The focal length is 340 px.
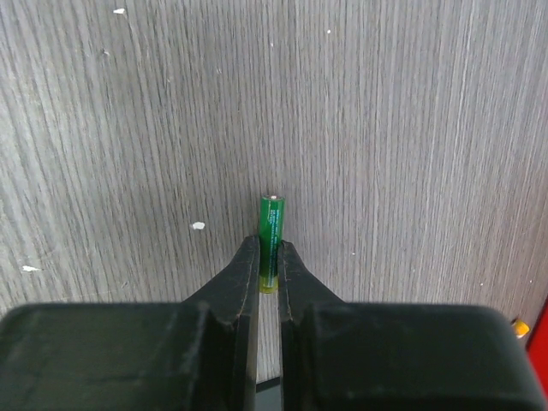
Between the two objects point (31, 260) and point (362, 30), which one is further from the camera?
point (362, 30)

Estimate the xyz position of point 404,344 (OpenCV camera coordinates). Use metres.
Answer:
(0.012, 0.013, 0.032)

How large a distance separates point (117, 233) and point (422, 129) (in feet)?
0.49

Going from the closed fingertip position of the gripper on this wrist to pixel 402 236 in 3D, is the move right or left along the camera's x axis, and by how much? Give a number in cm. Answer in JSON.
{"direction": "right", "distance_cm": 7.3}

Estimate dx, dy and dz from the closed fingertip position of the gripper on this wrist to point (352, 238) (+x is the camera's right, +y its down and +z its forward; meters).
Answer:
(0.042, -0.001, 0.023)

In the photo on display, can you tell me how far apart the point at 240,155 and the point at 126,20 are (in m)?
0.06

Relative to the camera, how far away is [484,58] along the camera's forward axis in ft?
0.56

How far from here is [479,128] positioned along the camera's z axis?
0.605 feet

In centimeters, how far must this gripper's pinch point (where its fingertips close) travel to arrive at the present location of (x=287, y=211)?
1.7

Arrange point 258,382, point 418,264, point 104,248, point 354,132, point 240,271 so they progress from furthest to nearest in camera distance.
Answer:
point 418,264, point 258,382, point 354,132, point 104,248, point 240,271

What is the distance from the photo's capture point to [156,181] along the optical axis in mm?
127

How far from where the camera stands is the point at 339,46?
0.457ft

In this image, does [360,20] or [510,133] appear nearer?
[360,20]

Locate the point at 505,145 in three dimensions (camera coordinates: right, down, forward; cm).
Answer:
(13.6, -3.6, 19.6)

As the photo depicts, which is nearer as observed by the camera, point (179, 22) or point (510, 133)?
point (179, 22)

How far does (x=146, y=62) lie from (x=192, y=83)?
0.02 metres

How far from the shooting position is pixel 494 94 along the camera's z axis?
181 mm

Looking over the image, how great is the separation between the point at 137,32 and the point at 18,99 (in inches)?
1.69

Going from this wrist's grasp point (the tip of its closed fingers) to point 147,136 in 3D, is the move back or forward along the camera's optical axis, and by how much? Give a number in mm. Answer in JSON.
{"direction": "back", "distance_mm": 28}

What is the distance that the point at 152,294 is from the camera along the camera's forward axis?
0.14 metres

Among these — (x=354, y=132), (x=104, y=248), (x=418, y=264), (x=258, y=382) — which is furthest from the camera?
(x=418, y=264)

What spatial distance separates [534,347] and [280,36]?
12.31 inches

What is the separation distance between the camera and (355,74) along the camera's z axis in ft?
0.48

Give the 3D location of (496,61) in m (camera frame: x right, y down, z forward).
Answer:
(0.116, -0.076, 0.175)

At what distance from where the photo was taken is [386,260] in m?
0.19

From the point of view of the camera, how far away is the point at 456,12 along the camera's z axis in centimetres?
15.6

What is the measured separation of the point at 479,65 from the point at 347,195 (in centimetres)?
9.8
